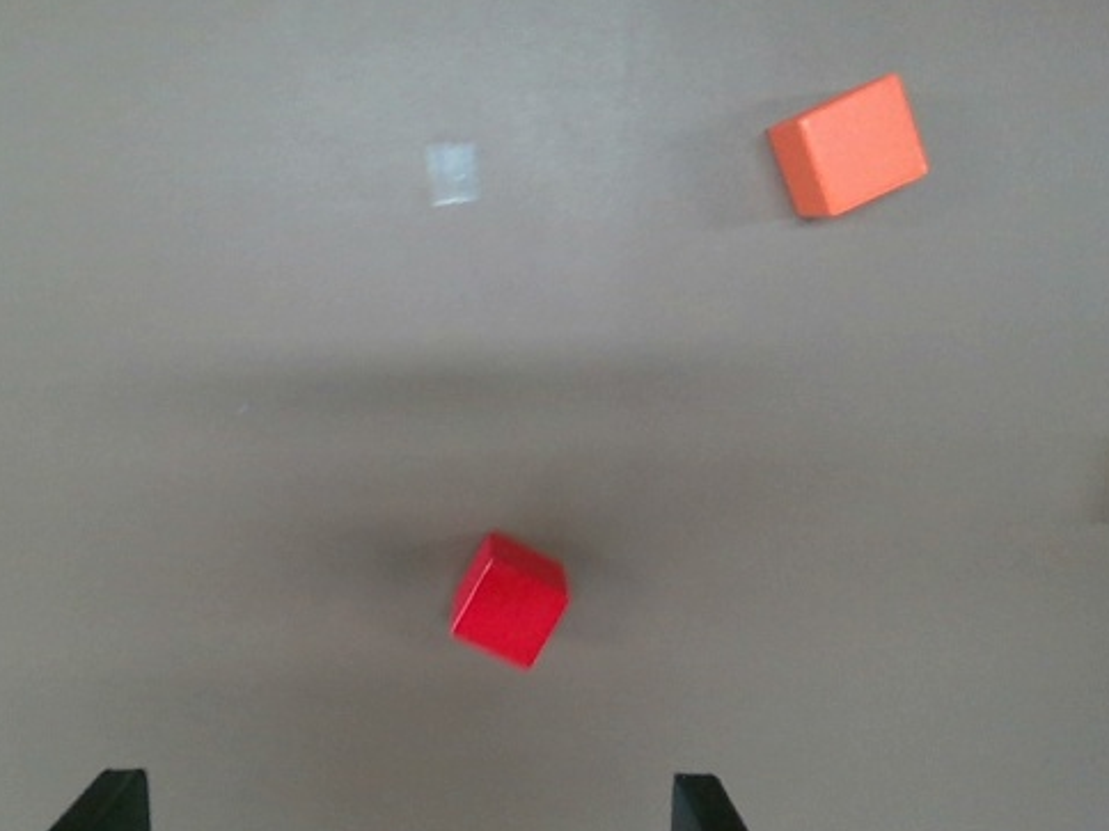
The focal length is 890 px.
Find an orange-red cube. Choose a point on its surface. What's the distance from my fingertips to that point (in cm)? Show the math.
Where the fingertips would meet: pixel (414, 794), depth ≈ 16.4 cm
Orange-red cube: pixel (846, 145), depth ≈ 41.7 cm
Forward = object depth - fingertip depth = 41.7 - 16.4 = 25.3 cm
Right of the fingertips ≈ 18.8 cm
Down from the fingertips ≈ -21.0 cm
Distance = sqrt(forward^2 + right^2 + down^2) = sqrt(25.3^2 + 18.8^2 + (-21.0)^2) = 37.9 cm
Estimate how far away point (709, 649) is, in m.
0.54
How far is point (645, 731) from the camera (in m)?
0.55
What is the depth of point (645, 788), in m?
0.56
